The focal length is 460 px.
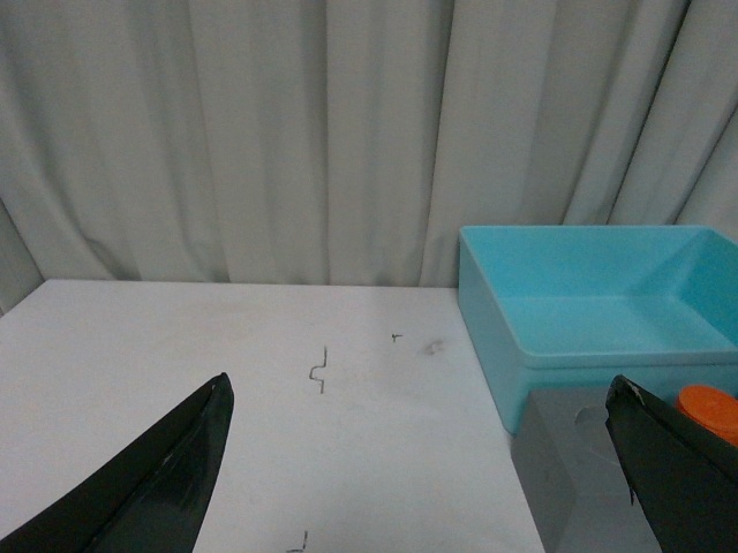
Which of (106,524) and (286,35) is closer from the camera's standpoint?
(106,524)

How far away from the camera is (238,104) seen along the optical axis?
468 mm

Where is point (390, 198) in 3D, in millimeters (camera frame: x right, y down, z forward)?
(25, -99, 538)

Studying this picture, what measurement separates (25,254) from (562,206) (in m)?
0.682

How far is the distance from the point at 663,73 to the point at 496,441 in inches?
16.20

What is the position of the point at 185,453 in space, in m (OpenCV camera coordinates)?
(-0.032, 0.029, 0.079)

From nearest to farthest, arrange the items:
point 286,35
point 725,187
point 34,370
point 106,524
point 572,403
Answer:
point 106,524 → point 572,403 → point 286,35 → point 34,370 → point 725,187

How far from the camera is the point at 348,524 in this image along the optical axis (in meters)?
0.337

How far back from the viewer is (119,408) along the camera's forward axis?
17.11 inches

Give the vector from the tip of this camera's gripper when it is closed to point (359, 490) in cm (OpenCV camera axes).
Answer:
(-1.6, 14.2, 26.0)

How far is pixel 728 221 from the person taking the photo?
555mm

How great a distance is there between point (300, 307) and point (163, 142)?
0.797 feet

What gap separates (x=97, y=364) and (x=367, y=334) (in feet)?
0.957

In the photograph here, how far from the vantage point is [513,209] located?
54.5 cm

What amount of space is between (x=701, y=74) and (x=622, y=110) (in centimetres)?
7.5

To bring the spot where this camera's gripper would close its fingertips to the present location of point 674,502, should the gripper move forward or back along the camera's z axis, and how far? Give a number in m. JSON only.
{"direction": "back", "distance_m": 0.021}

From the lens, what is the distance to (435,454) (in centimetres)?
39.1

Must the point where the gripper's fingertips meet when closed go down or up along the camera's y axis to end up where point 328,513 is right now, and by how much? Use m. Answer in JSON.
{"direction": "down", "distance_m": 0.152}

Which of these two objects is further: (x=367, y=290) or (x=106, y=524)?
(x=367, y=290)

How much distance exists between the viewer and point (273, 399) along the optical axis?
44.5cm

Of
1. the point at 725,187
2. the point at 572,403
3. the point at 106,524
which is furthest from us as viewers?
the point at 725,187

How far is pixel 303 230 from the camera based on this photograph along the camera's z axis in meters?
0.567

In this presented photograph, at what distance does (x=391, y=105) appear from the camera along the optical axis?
0.472 metres

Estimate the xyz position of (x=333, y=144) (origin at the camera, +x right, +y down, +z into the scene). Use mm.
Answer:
(-37, -149, 493)

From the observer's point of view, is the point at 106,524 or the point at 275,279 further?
the point at 275,279

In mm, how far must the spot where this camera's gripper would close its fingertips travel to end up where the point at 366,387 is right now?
367

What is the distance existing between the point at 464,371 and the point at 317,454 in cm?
17.6
